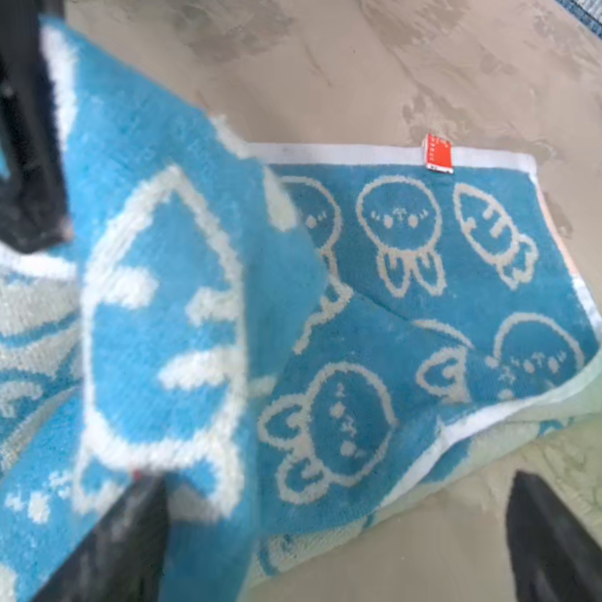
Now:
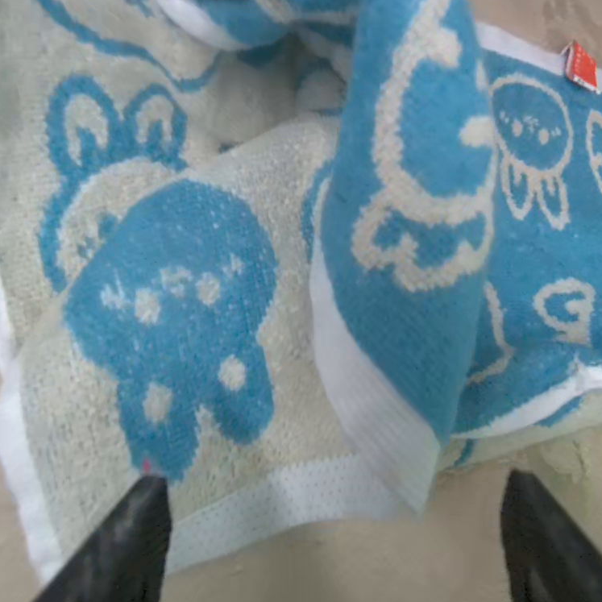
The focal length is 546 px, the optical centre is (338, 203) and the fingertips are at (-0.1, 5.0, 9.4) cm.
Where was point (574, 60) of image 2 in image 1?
[429, 150]
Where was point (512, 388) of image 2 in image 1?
[392, 465]
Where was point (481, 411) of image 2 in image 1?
[367, 498]
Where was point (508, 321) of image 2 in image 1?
[396, 400]
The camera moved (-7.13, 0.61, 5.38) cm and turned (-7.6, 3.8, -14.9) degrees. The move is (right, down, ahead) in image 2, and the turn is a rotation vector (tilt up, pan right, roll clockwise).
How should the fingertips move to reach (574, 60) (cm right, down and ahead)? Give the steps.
Match in image 1: (429, 150)
Lens distortion: small
With the camera's turn undone = (429, 150) rotated by (7.6, -3.8, 14.9) degrees = (414, 98)
Disparity in x = 414 - 574 = -160 px
Pixels from centre = 414 - 338 = 76 px
Depth = (focal length * move right - pixels from centre * move ahead) / disparity = (546 * (-7.13) - 76 * 5.38) / (-160) = (-3892.98 - 408.88) / (-160) = -4301.86 / (-160) = 26.9 cm
Right of the camera ~ 11.7 cm
Down from the camera ~ -6.6 cm
From the fingertips = (right, down, depth) - fingertips = (11.7, -6.6, 26.9) - (-0.1, 5.0, 9.4) = (11.8, -11.6, 17.5) cm
If I closed now, would that point be between the fingertips? no
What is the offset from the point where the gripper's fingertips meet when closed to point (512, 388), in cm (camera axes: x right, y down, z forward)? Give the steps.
Match in image 1: (392, 465)
Lens distortion: small
With the camera's turn undone = (392, 465) rotated by (7.6, -3.8, 14.9) degrees = (298, 382)
Disparity in x = 298 - 512 = -214 px
Pixels from centre = 298 - 338 = -40 px
Depth = (focal length * move right - pixels from centre * move ahead) / disparity = (546 * (-7.13) - (-40) * 5.38) / (-214) = (-3892.98 - (-215.2)) / (-214) = -3677.78 / (-214) = 17.2 cm
Right of the camera ~ 5.5 cm
Down from the camera ~ 5.4 cm
From the fingertips = (right, down, depth) - fingertips = (5.5, 5.4, 17.2) - (-0.1, 5.0, 9.4) = (5.6, 0.4, 7.8) cm
If I closed now, would that point be between the fingertips? no
